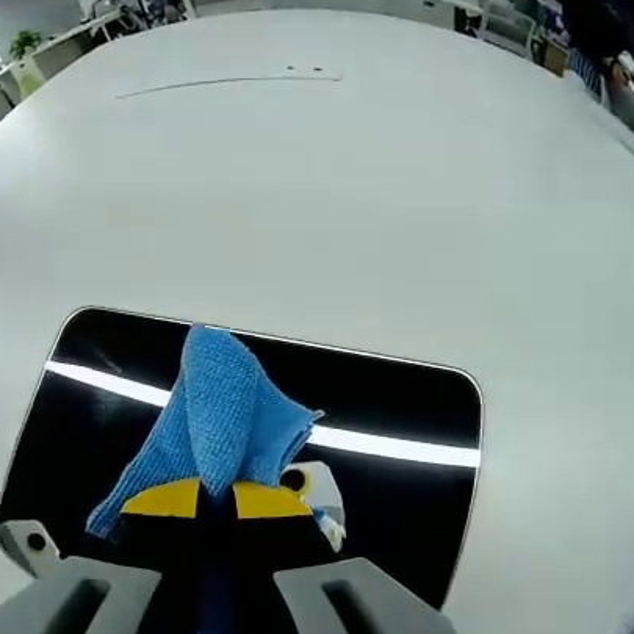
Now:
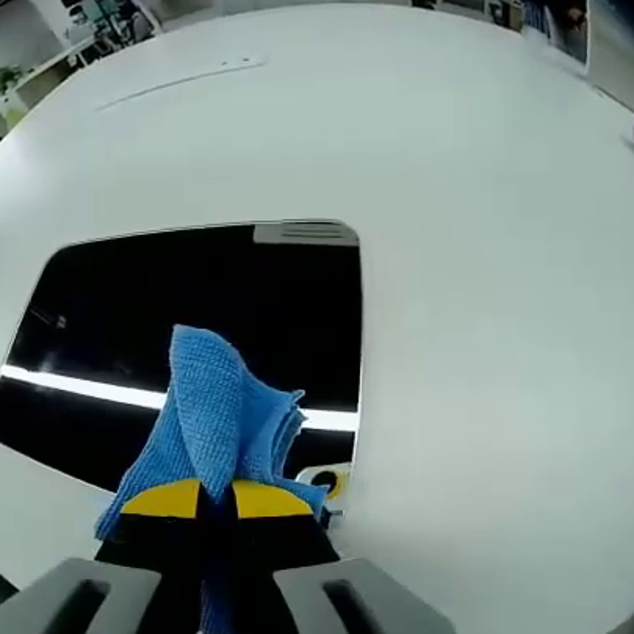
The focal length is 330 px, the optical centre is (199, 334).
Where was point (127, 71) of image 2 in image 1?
[157, 56]
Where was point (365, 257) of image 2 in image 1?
[475, 421]
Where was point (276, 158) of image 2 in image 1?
[382, 240]
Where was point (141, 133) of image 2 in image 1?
[190, 144]
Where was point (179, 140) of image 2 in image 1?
[245, 169]
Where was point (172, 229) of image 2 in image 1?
[252, 329]
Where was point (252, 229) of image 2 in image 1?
[363, 361]
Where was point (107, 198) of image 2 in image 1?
[146, 237]
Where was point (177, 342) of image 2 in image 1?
moved
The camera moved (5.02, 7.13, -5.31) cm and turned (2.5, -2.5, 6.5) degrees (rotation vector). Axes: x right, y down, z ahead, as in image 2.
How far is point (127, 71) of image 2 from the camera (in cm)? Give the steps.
Match in image 1: (157, 56)
Lens distortion: too large to triangulate
Estimated depth ≈ 54.4 cm
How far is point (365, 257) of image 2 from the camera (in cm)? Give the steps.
Match in image 1: (475, 421)
Lens distortion: too large to triangulate
Estimated depth ≈ 15.6 cm
